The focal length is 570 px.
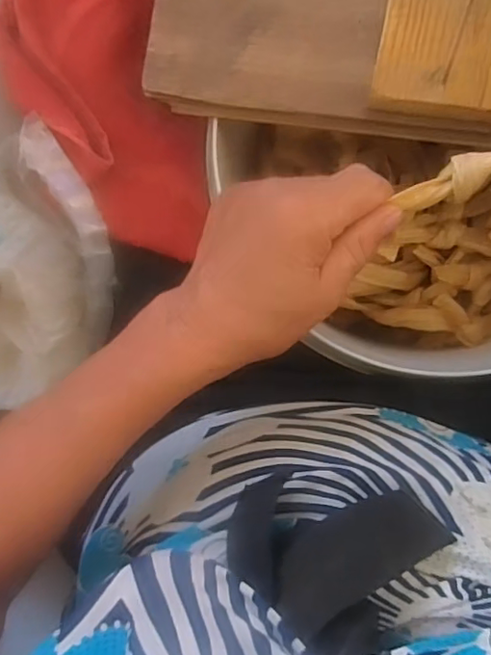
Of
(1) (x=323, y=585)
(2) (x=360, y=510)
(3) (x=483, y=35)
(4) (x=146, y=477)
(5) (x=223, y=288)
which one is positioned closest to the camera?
(1) (x=323, y=585)

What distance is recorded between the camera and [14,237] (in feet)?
1.23

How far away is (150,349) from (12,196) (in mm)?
189

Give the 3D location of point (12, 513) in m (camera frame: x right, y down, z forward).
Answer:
(-0.112, 0.089, 0.271)

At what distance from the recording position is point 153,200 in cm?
39.1

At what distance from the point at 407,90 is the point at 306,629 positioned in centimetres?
27.7

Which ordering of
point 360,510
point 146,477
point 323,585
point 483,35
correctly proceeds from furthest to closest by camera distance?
point 146,477 > point 483,35 > point 360,510 > point 323,585

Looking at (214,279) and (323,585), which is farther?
(214,279)

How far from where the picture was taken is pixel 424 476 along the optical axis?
0.28 meters

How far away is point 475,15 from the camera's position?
0.31 metres

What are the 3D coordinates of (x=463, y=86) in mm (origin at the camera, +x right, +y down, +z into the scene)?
(121, -134, 316)

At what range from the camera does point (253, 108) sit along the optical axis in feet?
1.15

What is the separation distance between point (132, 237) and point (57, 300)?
0.07 m

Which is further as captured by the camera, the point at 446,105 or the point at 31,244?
the point at 31,244

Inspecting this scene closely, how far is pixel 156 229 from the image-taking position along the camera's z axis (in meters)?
0.39

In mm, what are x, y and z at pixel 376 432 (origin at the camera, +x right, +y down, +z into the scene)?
(71, 57, 309)

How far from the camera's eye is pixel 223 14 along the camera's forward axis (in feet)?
1.14

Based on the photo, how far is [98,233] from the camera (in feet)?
1.23

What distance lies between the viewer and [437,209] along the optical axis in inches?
17.17

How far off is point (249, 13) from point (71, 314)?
215mm

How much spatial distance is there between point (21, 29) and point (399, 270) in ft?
1.04

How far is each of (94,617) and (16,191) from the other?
28.2 cm
